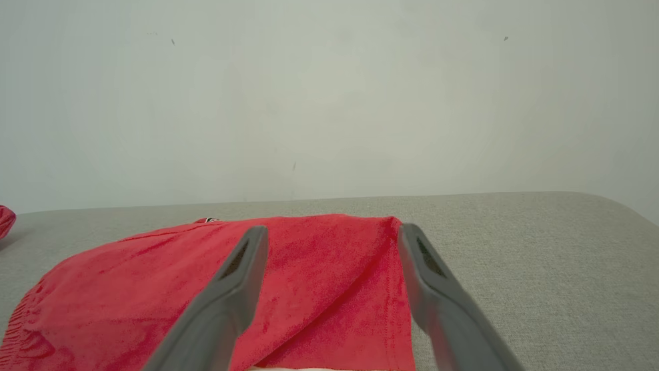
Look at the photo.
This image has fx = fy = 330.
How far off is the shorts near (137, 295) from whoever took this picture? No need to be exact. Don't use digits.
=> twenty-two centimetres
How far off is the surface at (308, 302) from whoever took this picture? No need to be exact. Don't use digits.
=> twenty-three centimetres
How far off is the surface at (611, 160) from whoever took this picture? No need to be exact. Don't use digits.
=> fifty-eight centimetres
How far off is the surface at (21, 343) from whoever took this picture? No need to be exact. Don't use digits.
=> twenty centimetres
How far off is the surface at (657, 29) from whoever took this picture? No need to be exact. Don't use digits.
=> fifty centimetres
